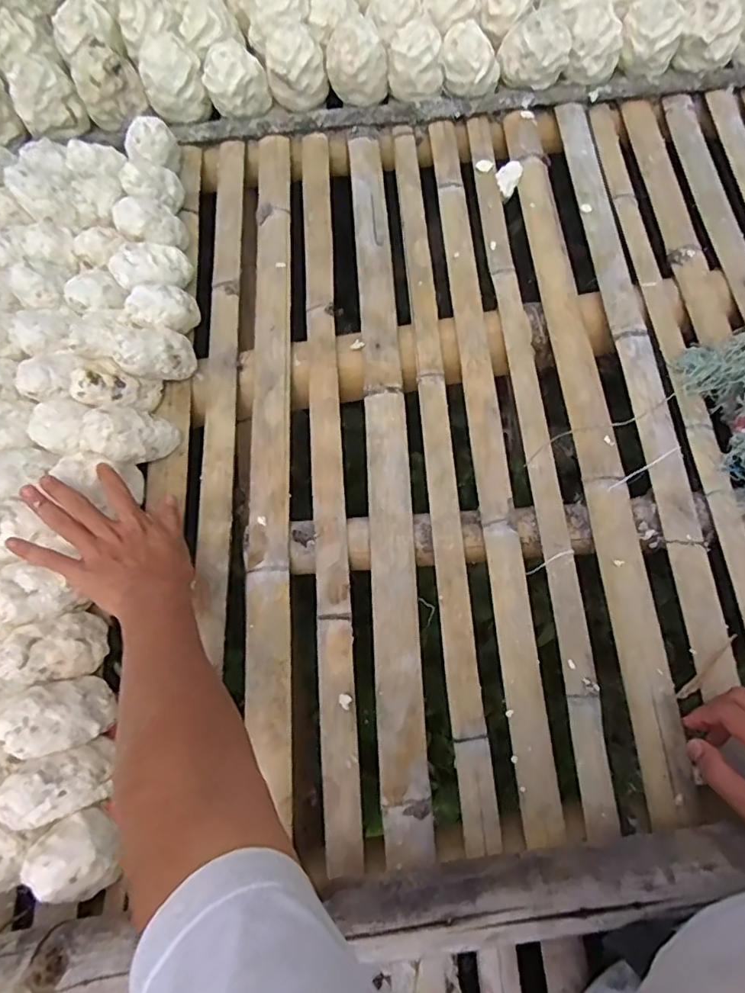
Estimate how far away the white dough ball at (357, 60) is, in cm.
80.0
